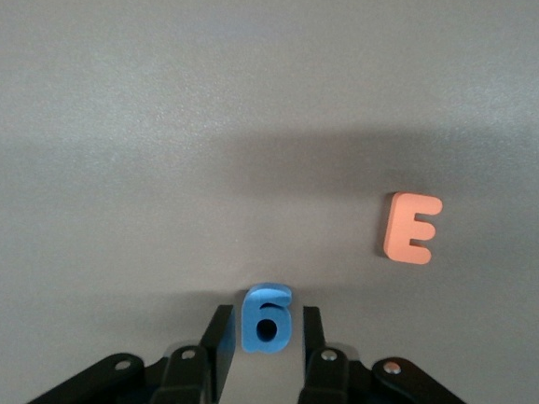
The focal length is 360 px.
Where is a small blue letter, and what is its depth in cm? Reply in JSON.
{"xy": [265, 313], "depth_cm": 16.9}
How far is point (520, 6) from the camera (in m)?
0.156
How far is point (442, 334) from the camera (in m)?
0.179
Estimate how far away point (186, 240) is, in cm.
17.1
